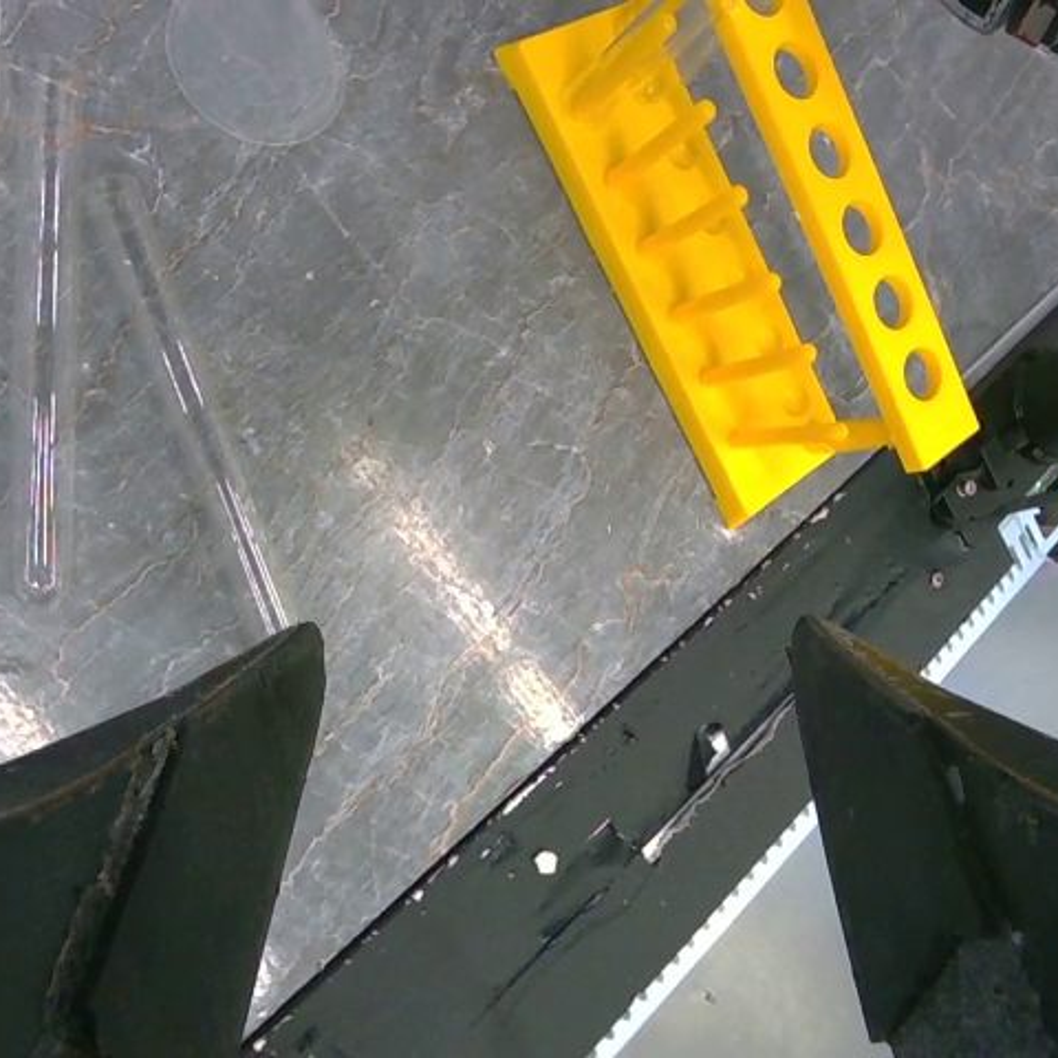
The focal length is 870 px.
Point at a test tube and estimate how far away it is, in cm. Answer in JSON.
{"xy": [47, 318], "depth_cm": 29.0}
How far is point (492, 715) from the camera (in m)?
0.363
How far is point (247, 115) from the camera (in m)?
0.319
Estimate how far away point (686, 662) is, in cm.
40.6
